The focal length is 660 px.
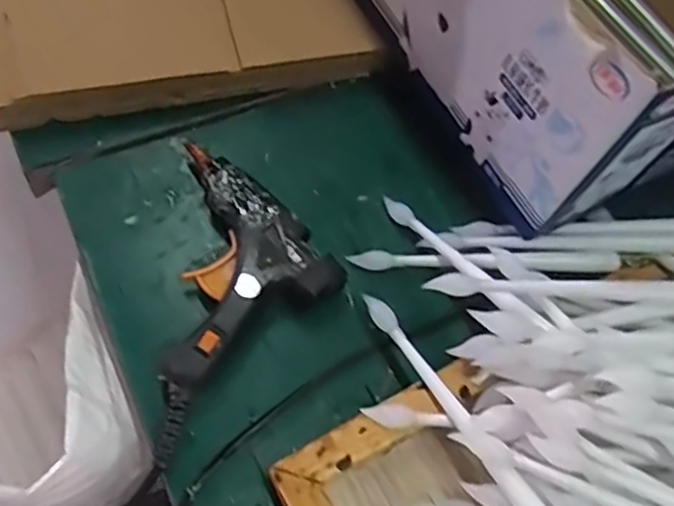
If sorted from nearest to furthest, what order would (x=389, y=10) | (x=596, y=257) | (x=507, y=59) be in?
1. (x=507, y=59)
2. (x=596, y=257)
3. (x=389, y=10)

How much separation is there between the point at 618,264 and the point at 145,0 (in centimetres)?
34.6

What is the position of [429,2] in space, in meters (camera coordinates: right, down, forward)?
(0.051, -0.138, 0.369)

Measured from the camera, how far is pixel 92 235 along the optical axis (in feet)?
1.238

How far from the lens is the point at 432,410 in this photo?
0.321 metres

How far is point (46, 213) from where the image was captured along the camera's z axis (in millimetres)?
550

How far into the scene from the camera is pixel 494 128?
363 millimetres

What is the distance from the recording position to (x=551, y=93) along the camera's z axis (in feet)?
1.024

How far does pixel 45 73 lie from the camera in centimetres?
44.6

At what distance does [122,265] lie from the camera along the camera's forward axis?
0.374 m

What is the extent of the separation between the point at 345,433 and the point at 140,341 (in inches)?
5.02

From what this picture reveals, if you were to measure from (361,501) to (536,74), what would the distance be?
8.51 inches

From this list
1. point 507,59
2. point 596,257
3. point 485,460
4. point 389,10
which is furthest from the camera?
point 389,10

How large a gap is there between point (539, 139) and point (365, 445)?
0.557 feet

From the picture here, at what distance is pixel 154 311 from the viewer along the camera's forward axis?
36.5 centimetres

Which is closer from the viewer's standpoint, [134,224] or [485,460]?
[485,460]

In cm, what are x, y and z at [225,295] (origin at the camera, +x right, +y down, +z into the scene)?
(-5.8, 2.2, 34.2)

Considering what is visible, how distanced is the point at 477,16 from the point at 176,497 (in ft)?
0.908

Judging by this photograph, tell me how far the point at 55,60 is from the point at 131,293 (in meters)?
0.188

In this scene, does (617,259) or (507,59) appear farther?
(617,259)

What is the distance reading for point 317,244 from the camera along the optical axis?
0.377 m

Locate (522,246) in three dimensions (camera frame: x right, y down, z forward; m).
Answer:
(0.104, -0.004, 0.379)

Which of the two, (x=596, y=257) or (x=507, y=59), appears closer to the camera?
(x=507, y=59)
